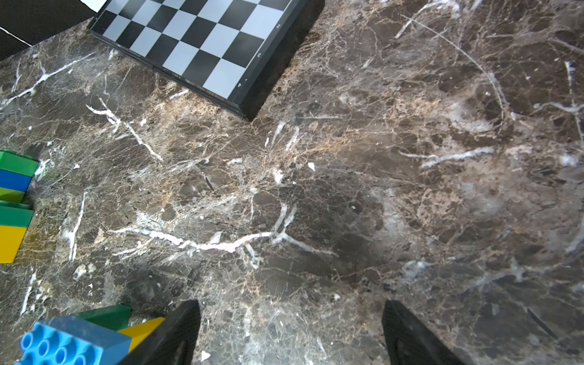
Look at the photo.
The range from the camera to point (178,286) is 7 in.
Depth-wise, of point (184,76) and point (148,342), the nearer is point (148,342).
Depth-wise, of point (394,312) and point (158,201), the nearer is point (394,312).
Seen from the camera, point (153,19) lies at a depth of 10 in.
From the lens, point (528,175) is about 6 in away.
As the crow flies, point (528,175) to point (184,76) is 11 in.
